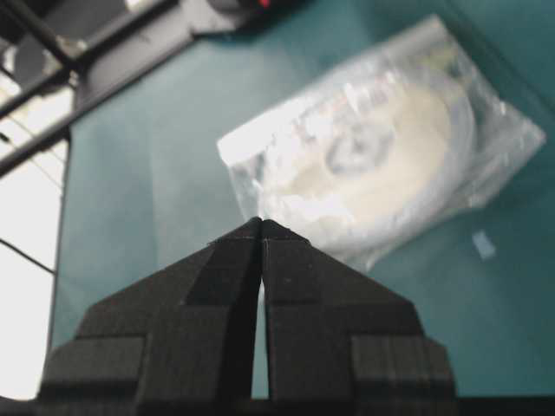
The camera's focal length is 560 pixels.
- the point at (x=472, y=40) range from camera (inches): 18
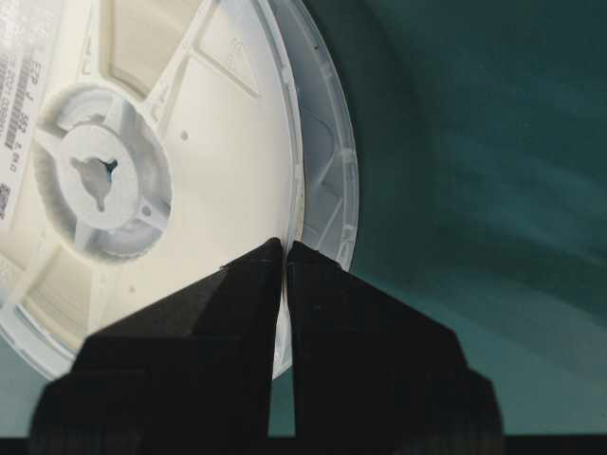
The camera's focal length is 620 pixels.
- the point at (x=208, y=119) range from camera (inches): 6
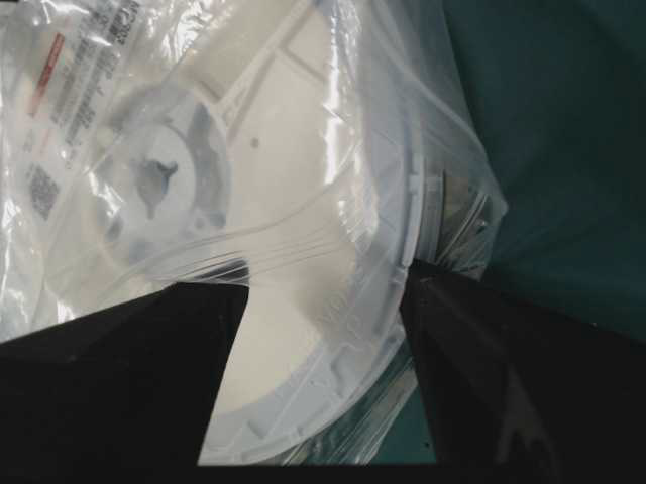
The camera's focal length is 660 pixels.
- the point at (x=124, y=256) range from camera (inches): 8
